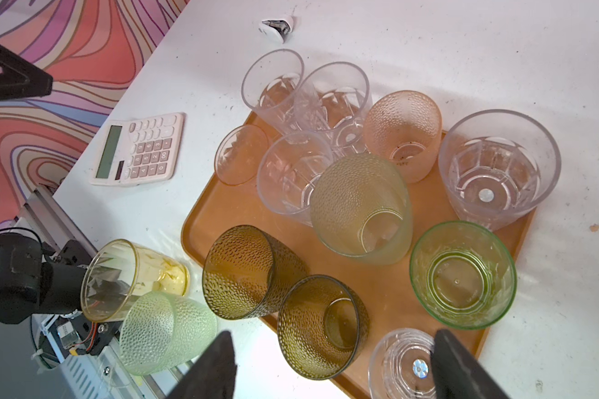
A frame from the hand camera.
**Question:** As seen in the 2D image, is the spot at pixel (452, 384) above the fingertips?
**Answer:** no

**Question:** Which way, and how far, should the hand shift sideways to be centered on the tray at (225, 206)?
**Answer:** left 137 mm

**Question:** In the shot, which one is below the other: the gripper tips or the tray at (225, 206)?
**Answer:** the gripper tips

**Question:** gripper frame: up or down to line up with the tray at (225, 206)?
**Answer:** down

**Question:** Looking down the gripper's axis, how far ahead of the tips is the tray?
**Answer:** 302 mm

